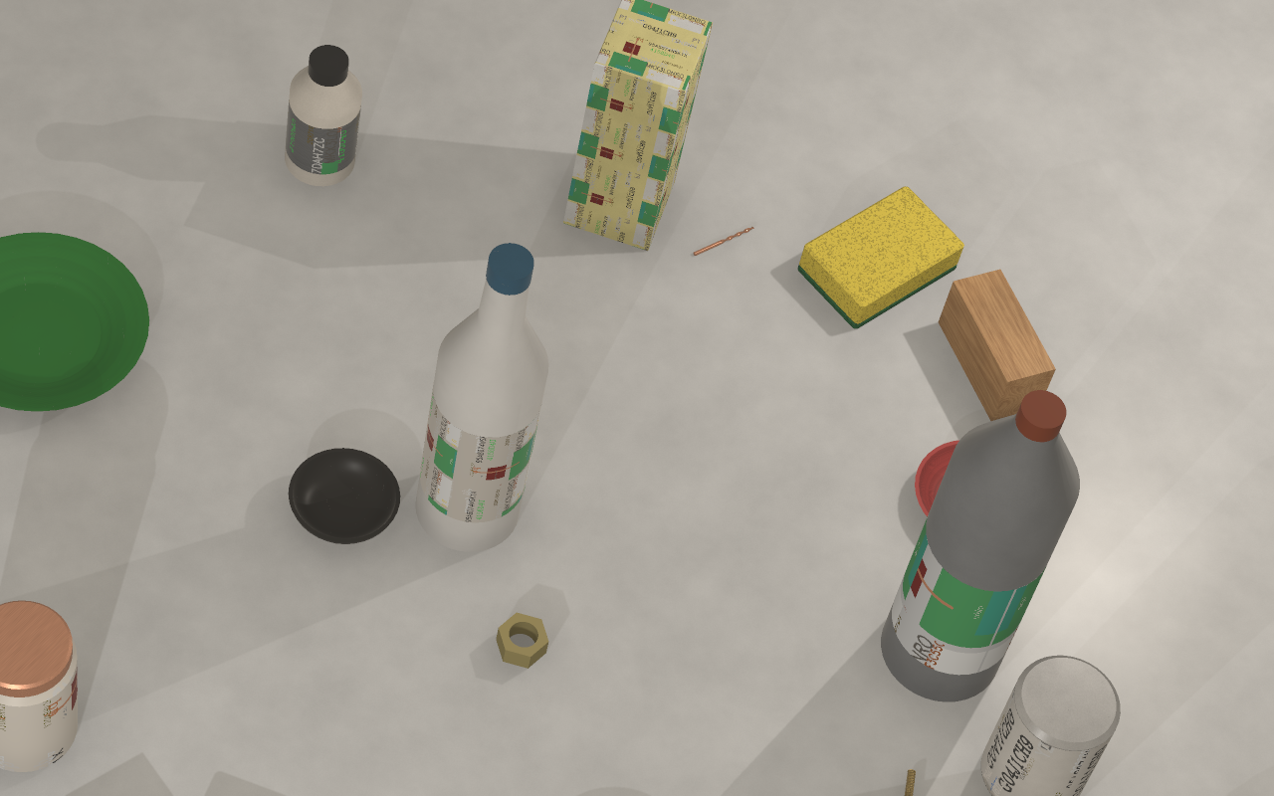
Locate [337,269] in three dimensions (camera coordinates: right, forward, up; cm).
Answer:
(-22.8, 244.7, 9.8)

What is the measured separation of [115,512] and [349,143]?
14.01 inches

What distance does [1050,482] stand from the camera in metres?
2.104

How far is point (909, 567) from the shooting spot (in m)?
2.247

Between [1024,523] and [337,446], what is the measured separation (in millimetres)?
535

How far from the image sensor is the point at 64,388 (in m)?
2.340

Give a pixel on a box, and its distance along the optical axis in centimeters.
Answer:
[636, 121], 238.1 centimeters

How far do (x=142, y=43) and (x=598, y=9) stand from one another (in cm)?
37.2

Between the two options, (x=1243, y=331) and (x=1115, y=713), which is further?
(x=1243, y=331)

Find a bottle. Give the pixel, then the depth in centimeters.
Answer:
(484,413), 217.5 centimeters

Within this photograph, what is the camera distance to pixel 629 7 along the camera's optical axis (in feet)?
7.802

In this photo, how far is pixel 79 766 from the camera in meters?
2.182

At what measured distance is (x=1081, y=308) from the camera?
2525mm

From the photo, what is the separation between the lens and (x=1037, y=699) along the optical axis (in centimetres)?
218.8

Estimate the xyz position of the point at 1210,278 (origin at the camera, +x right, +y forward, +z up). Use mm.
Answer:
(457, 2561, 95)

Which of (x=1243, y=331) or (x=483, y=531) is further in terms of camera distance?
(x=1243, y=331)

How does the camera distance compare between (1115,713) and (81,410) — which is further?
(81,410)

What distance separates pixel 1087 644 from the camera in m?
2.350

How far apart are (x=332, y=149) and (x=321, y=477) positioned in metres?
0.276
